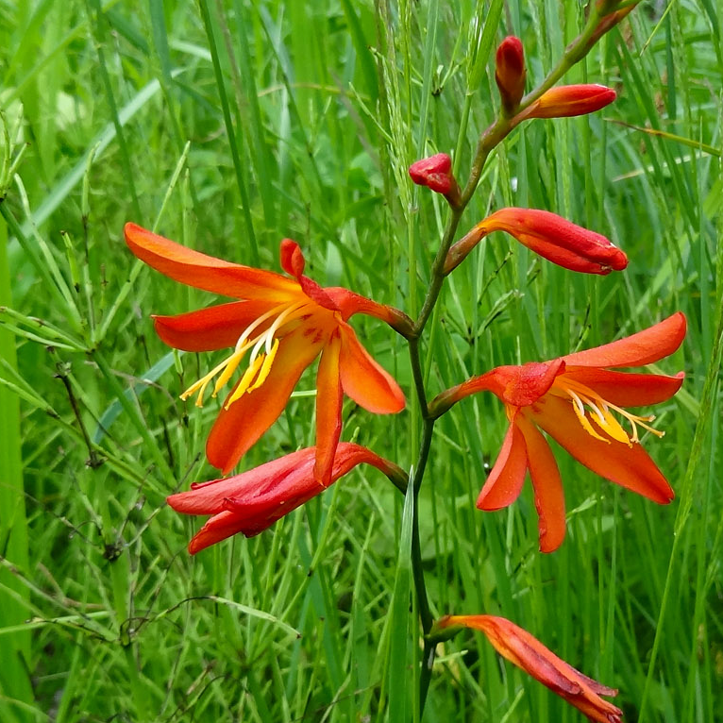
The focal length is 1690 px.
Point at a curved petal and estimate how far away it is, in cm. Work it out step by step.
Location: (207, 268)
Edge pixels: (125, 240), (296, 297)
Size in pixels = √((296 - 125)² + (297 - 240)²) = 180 px
Actual size ≈ 3.5 cm
Distance = focal length × actual size / size in pixels = 1690 × 3.5 / 180 = 32.9 cm
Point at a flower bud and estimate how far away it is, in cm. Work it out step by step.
Location: (569, 101)
Edge pixels: (515, 116), (615, 92)
Size in pixels = √((615 - 515)² + (116 - 92)²) = 103 px
Actual size ≈ 2.0 cm
Distance = focal length × actual size / size in pixels = 1690 × 2.0 / 103 = 32.8 cm
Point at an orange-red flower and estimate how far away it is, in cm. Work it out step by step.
Location: (270, 344)
Edge pixels: (125, 235), (395, 413)
Size in pixels = √((395 - 125)² + (413 - 235)²) = 323 px
Actual size ≈ 6.4 cm
Distance = focal length × actual size / size in pixels = 1690 × 6.4 / 323 = 33.5 cm
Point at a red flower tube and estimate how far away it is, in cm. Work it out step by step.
Location: (267, 493)
Edge pixels: (176, 511), (387, 460)
Size in pixels = √((387 - 176)² + (511 - 460)²) = 217 px
Actual size ≈ 4.3 cm
Distance = focal length × actual size / size in pixels = 1690 × 4.3 / 217 = 33.5 cm
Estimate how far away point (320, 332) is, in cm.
35.1
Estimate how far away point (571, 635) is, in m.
0.433
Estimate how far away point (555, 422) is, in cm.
35.7
